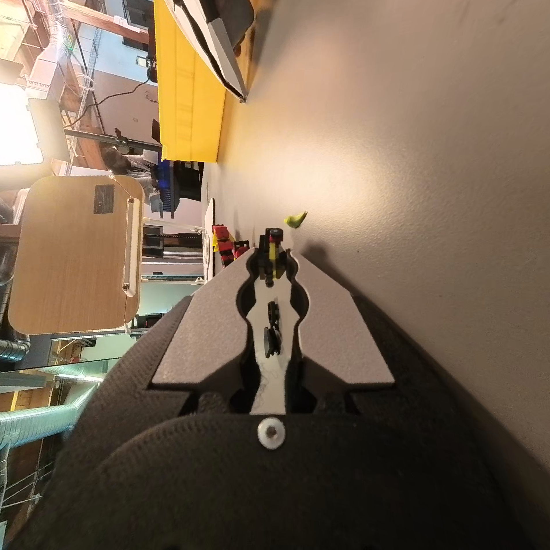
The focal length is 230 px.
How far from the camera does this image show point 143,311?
179.79 inches

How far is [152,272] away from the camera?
13.478ft

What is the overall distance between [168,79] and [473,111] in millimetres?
439

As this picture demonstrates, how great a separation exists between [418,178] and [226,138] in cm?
39.3

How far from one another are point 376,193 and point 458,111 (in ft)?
0.107

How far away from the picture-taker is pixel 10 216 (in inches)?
108.51

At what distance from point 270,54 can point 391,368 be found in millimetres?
264

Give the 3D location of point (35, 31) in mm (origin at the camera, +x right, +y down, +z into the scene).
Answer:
(-3861, -3926, 3729)

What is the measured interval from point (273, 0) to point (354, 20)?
0.156m

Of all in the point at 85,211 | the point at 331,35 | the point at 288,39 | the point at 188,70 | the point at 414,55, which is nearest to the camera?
the point at 414,55

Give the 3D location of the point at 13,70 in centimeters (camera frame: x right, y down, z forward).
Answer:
(-69.9, -54.7, 61.8)

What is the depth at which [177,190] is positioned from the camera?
2406 mm

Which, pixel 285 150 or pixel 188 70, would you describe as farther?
pixel 188 70

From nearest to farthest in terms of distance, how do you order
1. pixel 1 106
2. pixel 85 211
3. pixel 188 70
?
pixel 188 70, pixel 85 211, pixel 1 106

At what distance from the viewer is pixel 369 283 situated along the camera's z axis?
0.319 feet

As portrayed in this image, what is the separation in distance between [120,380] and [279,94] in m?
0.217

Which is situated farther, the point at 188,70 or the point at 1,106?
the point at 1,106

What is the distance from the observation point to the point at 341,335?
78 mm

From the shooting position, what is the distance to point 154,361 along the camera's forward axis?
69 mm

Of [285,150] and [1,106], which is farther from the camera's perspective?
[1,106]

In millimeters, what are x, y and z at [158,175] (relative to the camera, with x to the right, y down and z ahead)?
(-1116, -950, 2217)

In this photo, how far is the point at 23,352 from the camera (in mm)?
2632

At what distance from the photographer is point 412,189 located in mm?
80
